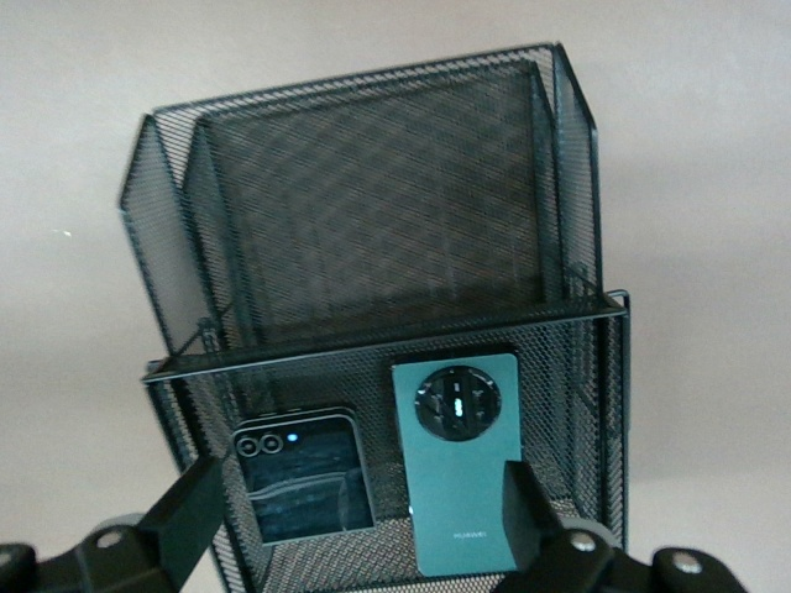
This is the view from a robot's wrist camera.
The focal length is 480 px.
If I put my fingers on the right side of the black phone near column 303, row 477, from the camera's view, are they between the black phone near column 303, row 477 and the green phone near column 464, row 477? yes
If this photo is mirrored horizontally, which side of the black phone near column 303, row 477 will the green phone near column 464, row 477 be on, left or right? left
